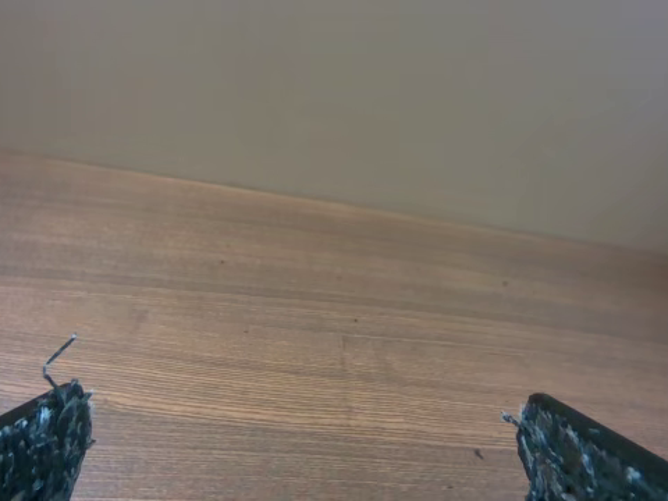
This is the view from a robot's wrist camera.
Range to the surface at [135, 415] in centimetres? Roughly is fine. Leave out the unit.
28

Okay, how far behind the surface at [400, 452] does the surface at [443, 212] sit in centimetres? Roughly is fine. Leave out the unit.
37

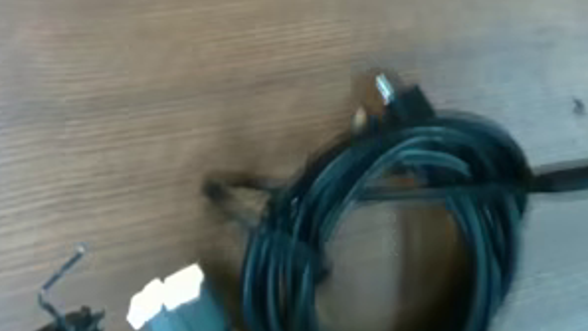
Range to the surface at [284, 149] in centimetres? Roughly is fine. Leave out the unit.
26

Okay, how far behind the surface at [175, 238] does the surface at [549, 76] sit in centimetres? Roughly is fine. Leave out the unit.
4

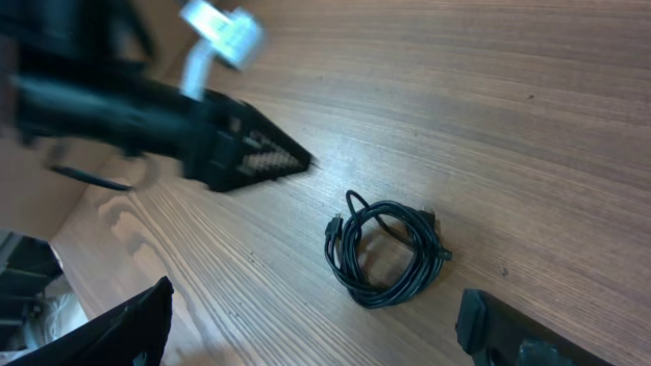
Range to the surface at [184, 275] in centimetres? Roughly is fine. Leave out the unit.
56

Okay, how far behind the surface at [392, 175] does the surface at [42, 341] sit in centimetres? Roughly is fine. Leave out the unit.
145

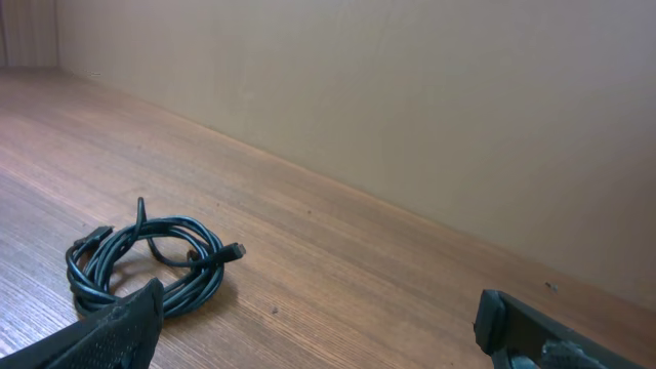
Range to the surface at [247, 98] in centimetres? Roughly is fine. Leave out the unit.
70

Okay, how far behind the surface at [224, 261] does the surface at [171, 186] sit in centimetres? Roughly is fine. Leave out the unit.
19

